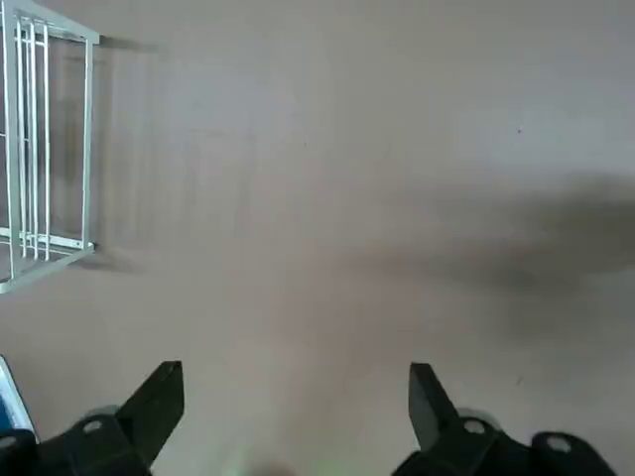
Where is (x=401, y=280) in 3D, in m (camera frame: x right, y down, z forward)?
(0.127, 0.057, 0.596)

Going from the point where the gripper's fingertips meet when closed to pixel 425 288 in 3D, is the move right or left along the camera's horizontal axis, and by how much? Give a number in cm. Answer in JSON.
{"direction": "right", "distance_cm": 17.3}

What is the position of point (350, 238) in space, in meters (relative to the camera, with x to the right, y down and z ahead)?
(0.048, -0.007, 0.583)

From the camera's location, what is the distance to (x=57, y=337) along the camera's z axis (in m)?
0.641

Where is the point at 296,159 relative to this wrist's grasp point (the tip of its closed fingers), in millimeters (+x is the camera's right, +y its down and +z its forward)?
(-25, -172, 401)

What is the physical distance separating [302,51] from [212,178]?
21.8 centimetres

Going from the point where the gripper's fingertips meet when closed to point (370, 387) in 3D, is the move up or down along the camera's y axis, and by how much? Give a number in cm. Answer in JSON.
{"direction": "down", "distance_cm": 19.0}

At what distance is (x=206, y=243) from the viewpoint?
1.943 ft

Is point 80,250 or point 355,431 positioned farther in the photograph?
point 355,431

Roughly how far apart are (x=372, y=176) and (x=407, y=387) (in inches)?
13.97

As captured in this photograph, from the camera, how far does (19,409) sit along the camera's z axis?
2.223ft

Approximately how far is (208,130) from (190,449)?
555 mm

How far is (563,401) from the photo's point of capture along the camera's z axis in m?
0.638

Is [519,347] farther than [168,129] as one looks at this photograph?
Yes

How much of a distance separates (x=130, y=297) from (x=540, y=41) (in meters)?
0.707

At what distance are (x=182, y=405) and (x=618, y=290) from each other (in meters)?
0.681

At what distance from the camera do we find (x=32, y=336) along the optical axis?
2.106 ft

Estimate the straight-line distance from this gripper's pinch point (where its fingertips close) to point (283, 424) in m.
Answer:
0.577

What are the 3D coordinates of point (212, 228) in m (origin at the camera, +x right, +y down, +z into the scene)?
(-0.162, -0.022, 0.586)

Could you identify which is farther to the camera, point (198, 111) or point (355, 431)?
point (355, 431)

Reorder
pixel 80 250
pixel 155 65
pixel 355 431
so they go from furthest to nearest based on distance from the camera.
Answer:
pixel 355 431
pixel 80 250
pixel 155 65

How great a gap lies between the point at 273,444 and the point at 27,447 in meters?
0.660

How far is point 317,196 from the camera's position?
569 millimetres

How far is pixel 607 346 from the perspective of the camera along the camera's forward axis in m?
0.611

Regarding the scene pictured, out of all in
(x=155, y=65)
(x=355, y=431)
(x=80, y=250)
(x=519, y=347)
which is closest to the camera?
(x=155, y=65)

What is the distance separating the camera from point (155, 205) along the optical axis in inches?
22.86

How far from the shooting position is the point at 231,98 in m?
0.540
